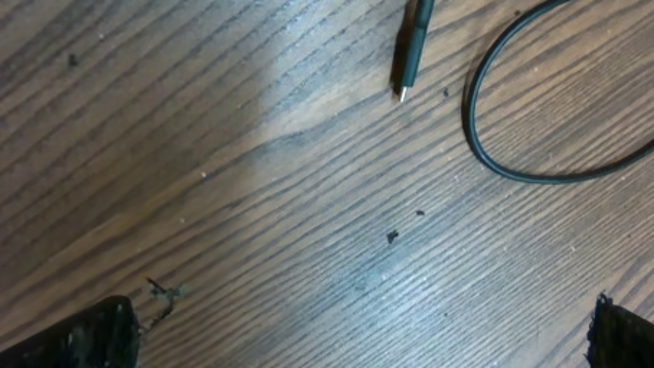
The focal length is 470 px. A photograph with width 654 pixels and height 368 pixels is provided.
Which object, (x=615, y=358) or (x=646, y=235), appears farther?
(x=646, y=235)

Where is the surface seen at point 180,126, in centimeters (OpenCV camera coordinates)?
(-5.3, -2.1, 17.6)

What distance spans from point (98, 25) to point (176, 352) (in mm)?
128

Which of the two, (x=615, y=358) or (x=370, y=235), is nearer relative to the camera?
(x=615, y=358)

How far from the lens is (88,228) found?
18.0cm

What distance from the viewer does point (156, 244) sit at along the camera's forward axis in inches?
7.31

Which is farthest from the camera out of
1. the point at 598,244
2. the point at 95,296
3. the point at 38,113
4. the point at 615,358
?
the point at 598,244

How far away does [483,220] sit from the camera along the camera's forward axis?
210 mm

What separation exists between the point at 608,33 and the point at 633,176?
0.07 meters

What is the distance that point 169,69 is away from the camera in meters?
0.17

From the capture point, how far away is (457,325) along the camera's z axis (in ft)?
0.73

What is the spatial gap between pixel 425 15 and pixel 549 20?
0.195 ft

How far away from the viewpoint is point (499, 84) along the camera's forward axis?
194 millimetres

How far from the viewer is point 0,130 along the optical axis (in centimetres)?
16.6

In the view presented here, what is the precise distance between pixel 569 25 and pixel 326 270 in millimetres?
151

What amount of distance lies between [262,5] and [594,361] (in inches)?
5.88

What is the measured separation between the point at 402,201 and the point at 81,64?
0.13 meters

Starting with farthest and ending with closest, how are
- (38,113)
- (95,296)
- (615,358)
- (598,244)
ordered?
(598,244), (95,296), (38,113), (615,358)

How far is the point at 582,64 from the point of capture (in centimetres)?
19.9

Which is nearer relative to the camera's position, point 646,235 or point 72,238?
point 72,238

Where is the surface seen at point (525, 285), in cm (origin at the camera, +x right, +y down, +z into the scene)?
(9.7, 4.9, 22.3)

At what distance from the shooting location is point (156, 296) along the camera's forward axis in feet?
0.63

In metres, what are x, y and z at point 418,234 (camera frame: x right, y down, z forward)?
(0.041, 0.022, 0.205)
